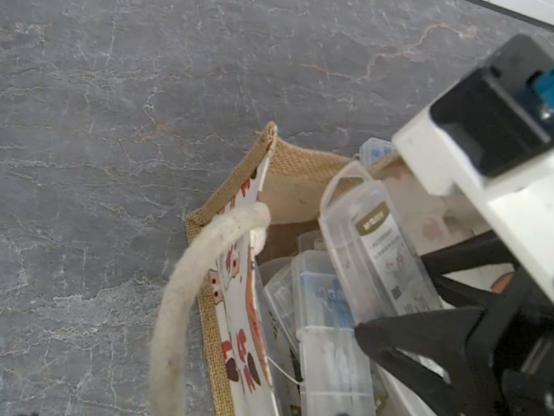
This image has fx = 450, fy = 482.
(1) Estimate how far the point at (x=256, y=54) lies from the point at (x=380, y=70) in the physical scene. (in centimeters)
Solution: 14.2 centimeters
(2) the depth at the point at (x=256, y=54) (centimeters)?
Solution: 45.2 centimeters
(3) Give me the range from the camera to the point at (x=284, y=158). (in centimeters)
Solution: 25.4 centimeters
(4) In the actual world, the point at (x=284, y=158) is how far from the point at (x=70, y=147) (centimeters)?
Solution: 19.3 centimeters
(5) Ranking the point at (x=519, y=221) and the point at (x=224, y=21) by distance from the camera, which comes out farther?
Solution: the point at (x=224, y=21)
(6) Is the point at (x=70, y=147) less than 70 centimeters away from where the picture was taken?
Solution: yes
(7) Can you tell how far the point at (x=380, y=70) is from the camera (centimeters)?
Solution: 51.1 centimeters
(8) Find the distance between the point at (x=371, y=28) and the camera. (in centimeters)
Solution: 52.9 centimeters
